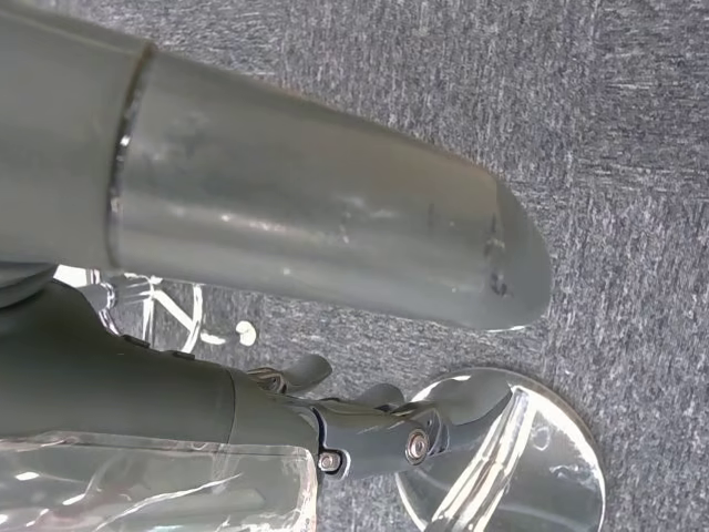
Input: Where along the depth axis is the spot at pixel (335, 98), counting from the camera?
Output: 0.761 meters
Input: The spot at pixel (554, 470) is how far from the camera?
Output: 0.628 meters
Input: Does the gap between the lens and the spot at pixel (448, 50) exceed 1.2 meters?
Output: No
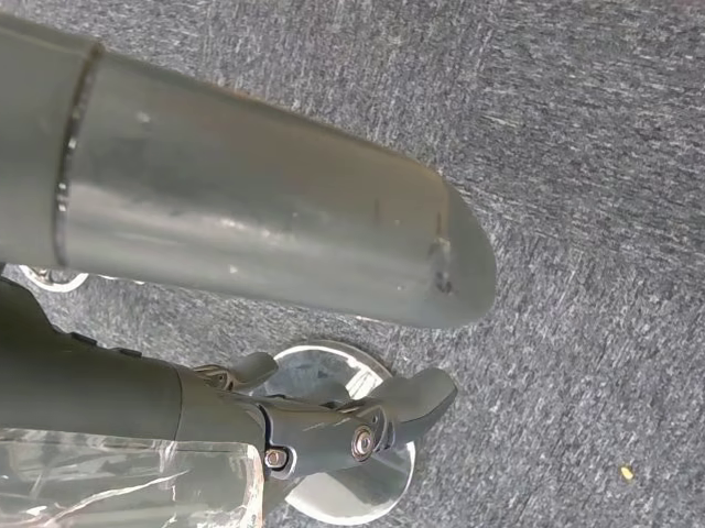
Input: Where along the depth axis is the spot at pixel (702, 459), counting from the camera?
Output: 0.599 meters
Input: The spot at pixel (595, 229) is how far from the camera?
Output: 0.614 meters
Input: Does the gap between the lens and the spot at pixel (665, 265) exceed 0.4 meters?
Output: Yes
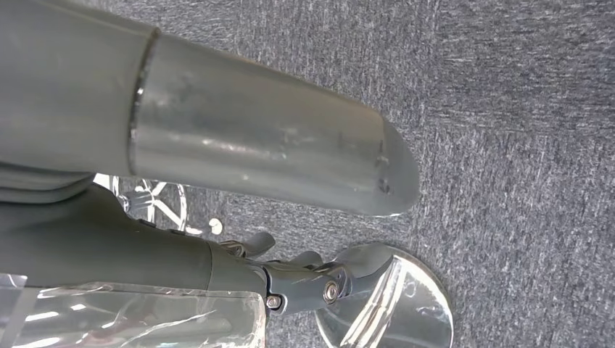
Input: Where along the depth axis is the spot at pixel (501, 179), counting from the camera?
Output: 0.574 meters
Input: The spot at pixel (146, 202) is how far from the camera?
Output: 0.886 meters
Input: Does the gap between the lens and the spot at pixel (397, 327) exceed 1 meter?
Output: No
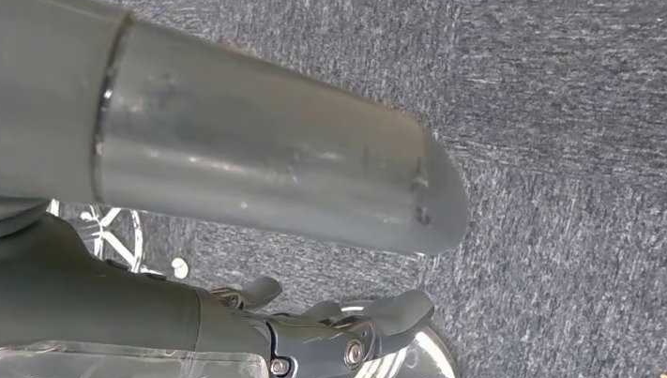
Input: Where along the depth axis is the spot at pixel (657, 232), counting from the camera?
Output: 0.549 meters
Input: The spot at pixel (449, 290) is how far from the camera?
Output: 0.673 meters
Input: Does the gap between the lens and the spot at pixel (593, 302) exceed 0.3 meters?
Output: Yes
